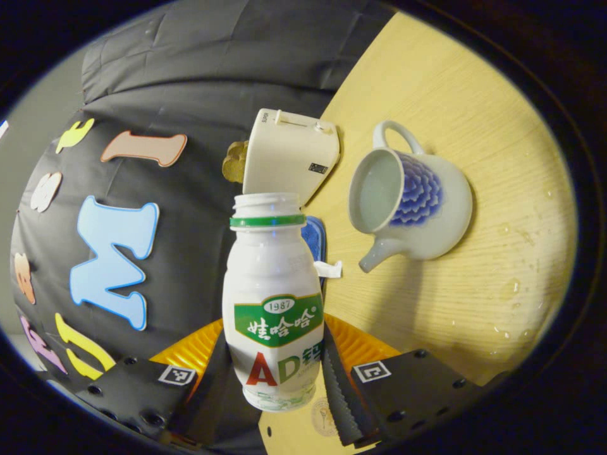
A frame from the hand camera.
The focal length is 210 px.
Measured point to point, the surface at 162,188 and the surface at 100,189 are 23 centimetres apart.
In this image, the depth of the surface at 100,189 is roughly 36 centimetres.
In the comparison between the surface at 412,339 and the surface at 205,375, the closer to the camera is the surface at 205,375.
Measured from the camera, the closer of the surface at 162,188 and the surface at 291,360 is the surface at 291,360.
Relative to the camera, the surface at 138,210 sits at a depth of 39 centimetres.
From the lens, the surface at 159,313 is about 36 centimetres away.
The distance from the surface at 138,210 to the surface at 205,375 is 52 centimetres.
